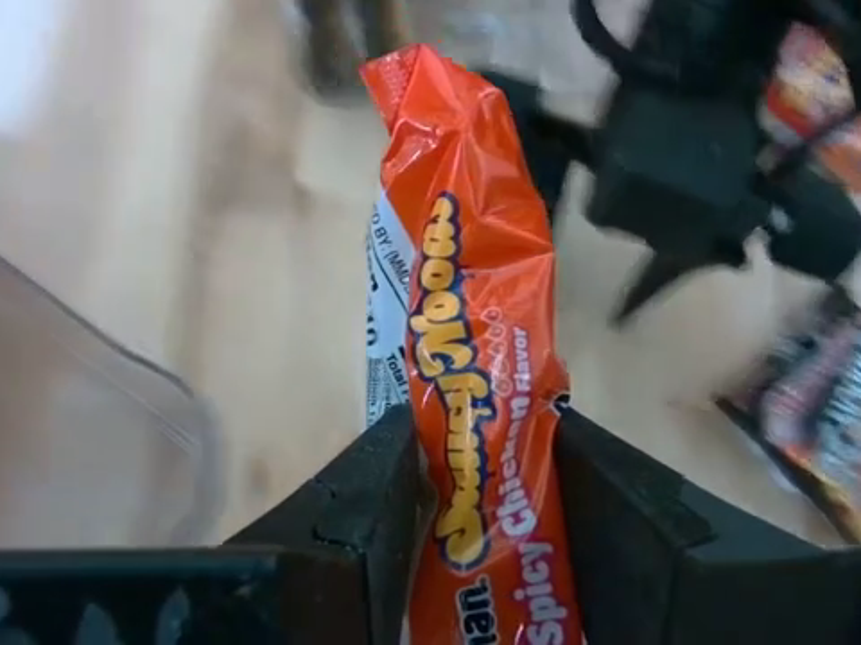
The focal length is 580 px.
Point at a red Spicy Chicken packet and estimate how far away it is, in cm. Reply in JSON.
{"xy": [467, 359], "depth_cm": 9.4}
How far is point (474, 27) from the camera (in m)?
0.37
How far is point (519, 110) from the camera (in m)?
0.24
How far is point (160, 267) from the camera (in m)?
0.28
